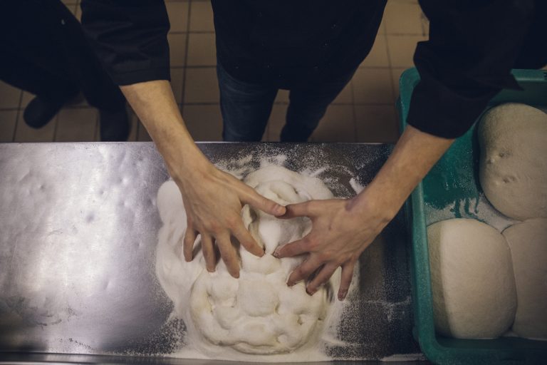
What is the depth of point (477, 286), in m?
0.833
